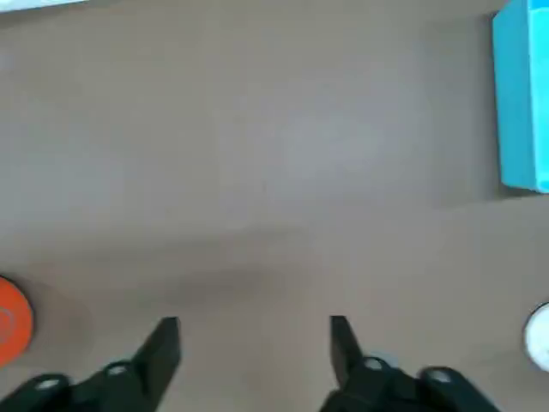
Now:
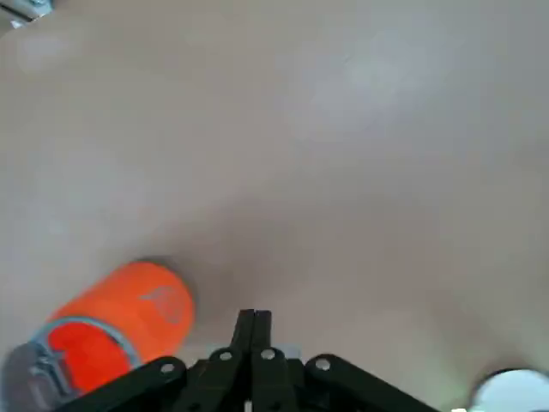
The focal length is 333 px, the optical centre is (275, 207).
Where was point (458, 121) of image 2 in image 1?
[315, 225]
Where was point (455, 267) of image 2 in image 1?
[290, 352]
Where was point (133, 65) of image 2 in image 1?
[46, 103]
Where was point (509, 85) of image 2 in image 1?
[363, 205]
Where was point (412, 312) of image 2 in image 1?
[244, 385]
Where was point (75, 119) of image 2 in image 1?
out of view
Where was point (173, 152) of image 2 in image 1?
[63, 187]
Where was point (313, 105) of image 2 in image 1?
[194, 179]
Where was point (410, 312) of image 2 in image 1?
[242, 384]
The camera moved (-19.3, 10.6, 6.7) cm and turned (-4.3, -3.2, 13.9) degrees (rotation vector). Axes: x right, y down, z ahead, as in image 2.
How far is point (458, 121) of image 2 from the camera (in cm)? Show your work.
Same point in image 1: (315, 225)
Lens distortion: small
Corrected for the turn = (315, 225) rotated by (4.3, 3.2, -13.9) degrees = (334, 188)
Disparity in x = 334 − 458 = -124 px
Pixels from centre = 334 − 275 = 59 px
Depth = (focal length × move right − pixels from centre × move ahead) / disparity = (333 × (-19.3) − 59 × 6.7) / (-124) = (-6426.9 − 395.3) / (-124) = -6822.2 / (-124) = 55.0 cm
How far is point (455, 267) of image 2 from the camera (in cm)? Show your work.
Same point in image 1: (290, 352)
Lens distortion: small
Corrected for the turn = (290, 352) rotated by (4.3, 3.2, -13.9) degrees = (339, 314)
Disparity in x = 339 − 455 = -116 px
Pixels from centre = 339 − 275 = 64 px
Depth = (focal length × move right − pixels from centre × move ahead) / disparity = (333 × (-19.3) − 64 × 6.7) / (-116) = (-6426.9 − 428.8) / (-116) = -6855.7 / (-116) = 59.1 cm
